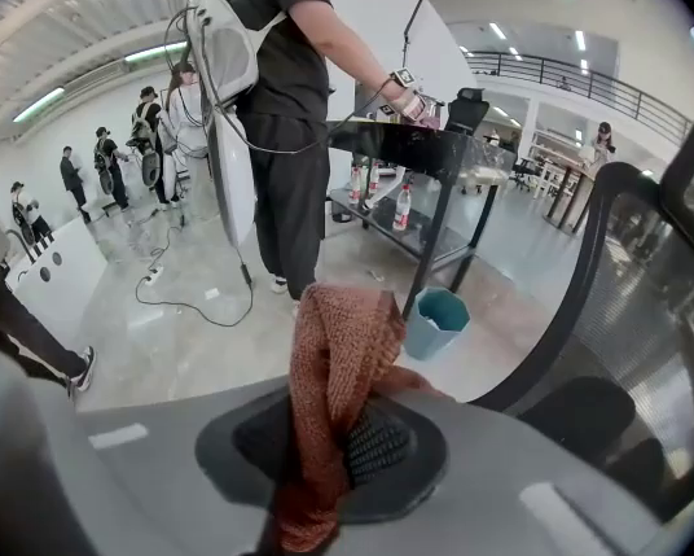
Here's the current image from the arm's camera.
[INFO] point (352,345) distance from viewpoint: 82 millimeters.
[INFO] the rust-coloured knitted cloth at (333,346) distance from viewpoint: 83 millimeters.
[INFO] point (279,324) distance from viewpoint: 1003 millimeters.
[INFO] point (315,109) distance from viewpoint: 467 millimeters.
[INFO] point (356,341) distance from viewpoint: 82 millimeters.
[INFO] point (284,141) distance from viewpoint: 483 millimeters.
